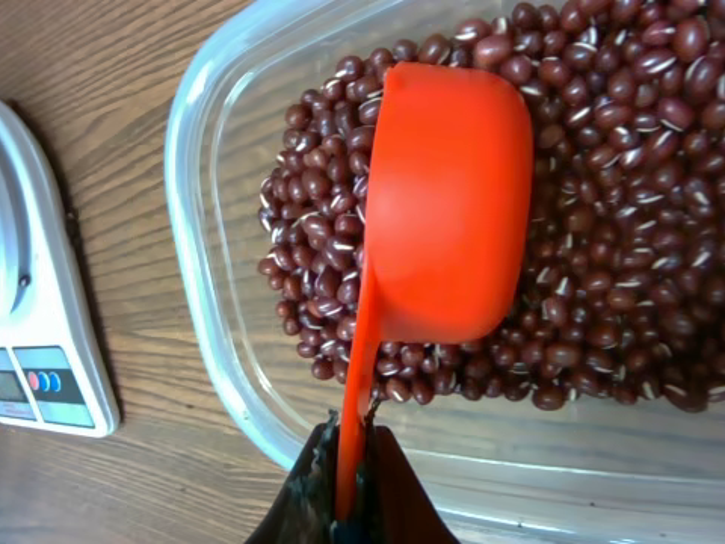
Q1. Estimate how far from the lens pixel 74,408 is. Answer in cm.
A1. 29.8

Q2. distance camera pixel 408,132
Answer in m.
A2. 0.096

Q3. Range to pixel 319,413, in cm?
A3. 21.6

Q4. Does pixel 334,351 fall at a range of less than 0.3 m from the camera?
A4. Yes.

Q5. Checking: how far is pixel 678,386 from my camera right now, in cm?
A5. 10.7

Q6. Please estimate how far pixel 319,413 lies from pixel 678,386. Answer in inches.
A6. 5.7

